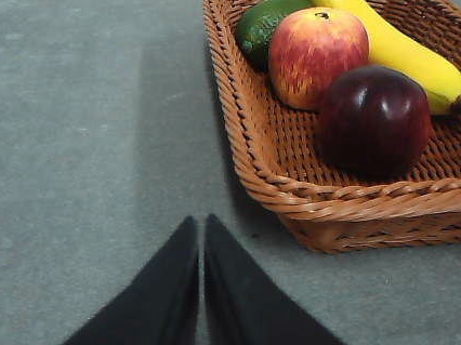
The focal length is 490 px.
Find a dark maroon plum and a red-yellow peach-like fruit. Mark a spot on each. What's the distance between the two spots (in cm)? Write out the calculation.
Dark maroon plum: pixel (374, 119), depth ≈ 26.8 cm
Red-yellow peach-like fruit: pixel (316, 53), depth ≈ 32.3 cm
Gap in the image plane ≈ 4.7 cm
Depth gap = 32.3 − 26.8 = 5.5 cm
Distance = √(gap in the image plane² + depth gap²) = √(4.7² + 5.5²) = 7.2 cm
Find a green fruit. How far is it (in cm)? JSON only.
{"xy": [268, 25], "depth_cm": 38.5}
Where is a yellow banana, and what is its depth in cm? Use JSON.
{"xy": [379, 25], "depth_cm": 37.7}
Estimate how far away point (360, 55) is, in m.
0.33
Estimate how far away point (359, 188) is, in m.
0.21
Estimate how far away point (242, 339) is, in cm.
7.2
